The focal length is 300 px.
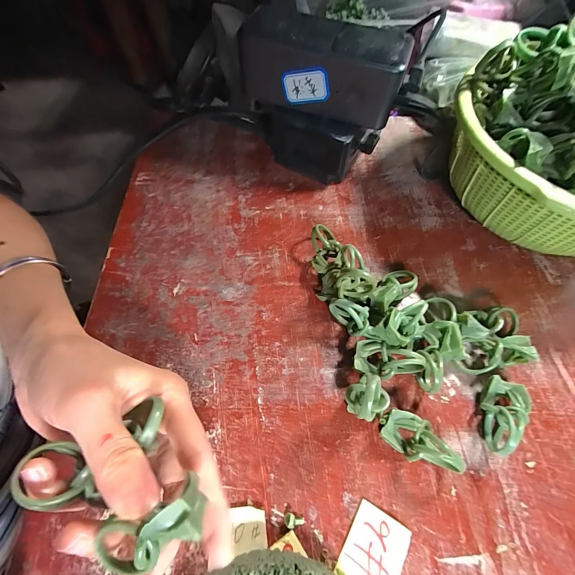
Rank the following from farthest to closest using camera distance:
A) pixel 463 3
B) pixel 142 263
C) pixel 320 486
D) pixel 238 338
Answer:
1. pixel 463 3
2. pixel 142 263
3. pixel 238 338
4. pixel 320 486

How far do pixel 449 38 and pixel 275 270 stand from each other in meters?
0.310

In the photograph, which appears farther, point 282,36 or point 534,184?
point 282,36

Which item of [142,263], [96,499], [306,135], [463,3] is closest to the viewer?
[96,499]

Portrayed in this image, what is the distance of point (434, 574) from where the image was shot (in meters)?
0.161

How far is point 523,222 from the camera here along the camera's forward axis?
22.7 centimetres

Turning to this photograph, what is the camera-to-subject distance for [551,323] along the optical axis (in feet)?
0.777

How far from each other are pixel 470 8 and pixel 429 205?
0.255 m

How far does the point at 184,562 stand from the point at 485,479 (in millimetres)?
179

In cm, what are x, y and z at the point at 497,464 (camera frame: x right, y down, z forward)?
(12.9, 11.0, 18.8)

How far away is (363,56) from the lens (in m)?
0.222

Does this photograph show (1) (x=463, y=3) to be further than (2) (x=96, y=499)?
Yes

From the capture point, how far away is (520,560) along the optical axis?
165 mm

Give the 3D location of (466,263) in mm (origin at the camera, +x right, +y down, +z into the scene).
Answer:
(150, -20, 259)

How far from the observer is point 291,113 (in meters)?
0.266

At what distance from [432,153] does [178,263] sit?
10.73 inches

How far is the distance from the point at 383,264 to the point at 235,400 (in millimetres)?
161

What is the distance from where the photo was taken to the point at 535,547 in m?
0.169

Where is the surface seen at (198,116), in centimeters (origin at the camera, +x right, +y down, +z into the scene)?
(-9.6, -18.2, 32.4)

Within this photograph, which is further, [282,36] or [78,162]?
[78,162]

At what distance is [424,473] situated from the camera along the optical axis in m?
0.183

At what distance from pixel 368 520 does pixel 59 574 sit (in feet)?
0.547

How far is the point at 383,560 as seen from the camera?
0.160m
